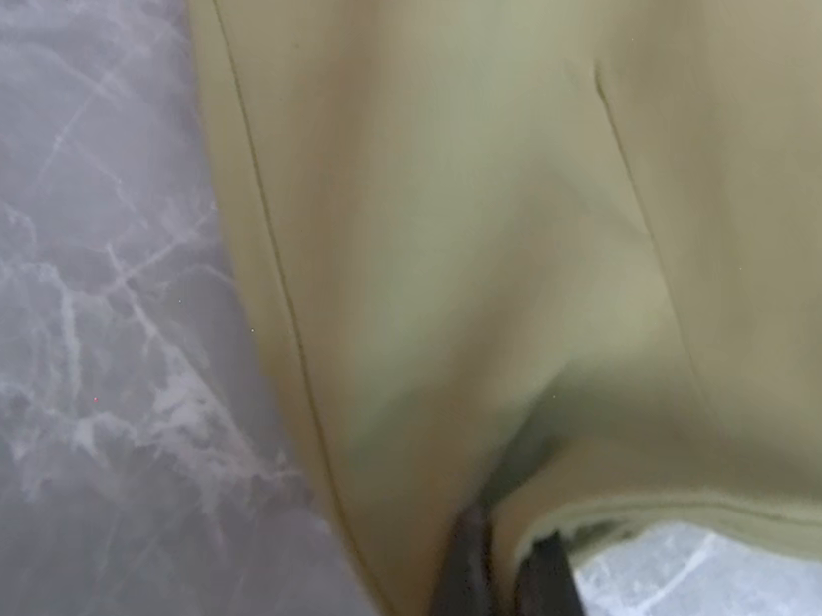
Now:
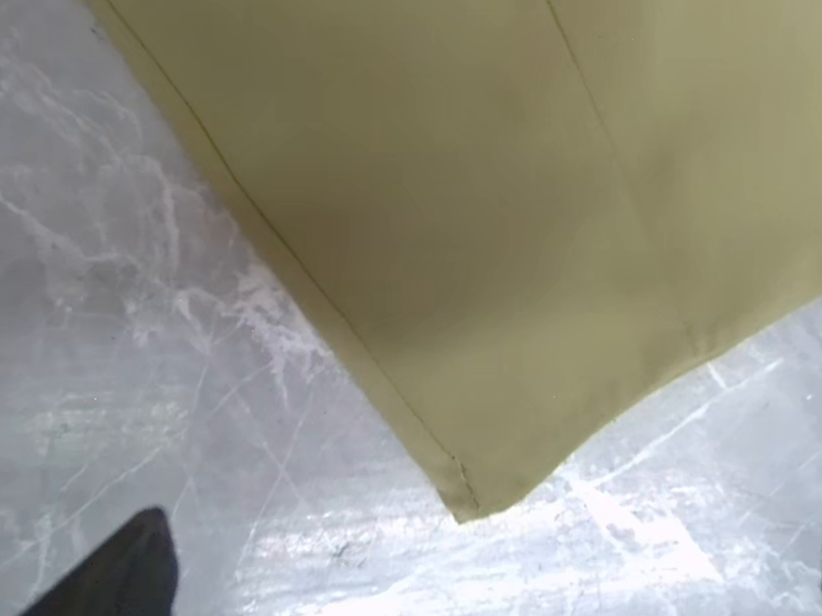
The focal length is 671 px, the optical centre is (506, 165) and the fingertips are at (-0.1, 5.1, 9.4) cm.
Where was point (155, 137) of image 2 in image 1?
[53, 239]
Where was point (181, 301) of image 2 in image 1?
[84, 433]
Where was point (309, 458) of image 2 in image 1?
out of view
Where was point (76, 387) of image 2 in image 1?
out of view
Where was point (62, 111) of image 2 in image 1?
out of view
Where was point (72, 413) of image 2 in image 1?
out of view
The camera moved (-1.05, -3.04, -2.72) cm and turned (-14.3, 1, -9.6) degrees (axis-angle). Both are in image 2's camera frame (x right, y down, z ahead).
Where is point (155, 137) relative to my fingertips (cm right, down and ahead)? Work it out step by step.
In image 1: (53, 239)
Lens distortion: small
Without the rotation = (53, 239) rotated by (14.3, -1, 9.6) degrees = (35, -9)
Shift in y = -9 - 137 = -146 px
Pixels from centre = -9 - 165 = -174 px
Depth = (focal length · move down - pixels from centre · move ahead) / shift = (671 · (-3.04) - (-174) · (-2.72)) / (-146) = (-2039.84 - 473.28) / (-146) = -2513.12 / (-146) = 17.2 cm
Right of the camera = (x - centre x) · depth / focal length = (155 - 506) · 17.2 / 671 = -9.0 cm
Down from the camera = (y - centre y) · depth / focal length = (137 - 165) · 17.2 / 671 = -0.7 cm
From the fingertips = (right, down, depth) - fingertips = (-9.0, -0.7, 17.2) - (-0.1, 5.1, 9.4) = (-8.9, -5.8, 7.8) cm
Is that point where the fingertips would close? no
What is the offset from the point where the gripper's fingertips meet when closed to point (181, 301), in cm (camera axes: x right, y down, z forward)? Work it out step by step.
In image 1: (84, 433)
Lens distortion: small
Without the rotation = (84, 433) rotated by (14.3, -1, 9.6) degrees = (66, 185)
Shift in y = 185 - 301 = -116 px
Pixels from centre = 185 - 165 = 20 px
Depth = (focal length · move down - pixels from centre · move ahead) / shift = (671 · (-3.04) - 20 · (-2.72)) / (-116) = (-2039.84 - (-54.4)) / (-116) = -1985.44 / (-116) = 17.1 cm
Right of the camera ≈ -8.3 cm
Down from the camera ≈ 3.3 cm
From the fingertips = (right, down, depth) - fingertips = (-8.3, 3.3, 17.1) - (-0.1, 5.1, 9.4) = (-8.2, -1.8, 7.7) cm
Is that point where the fingertips would close? no
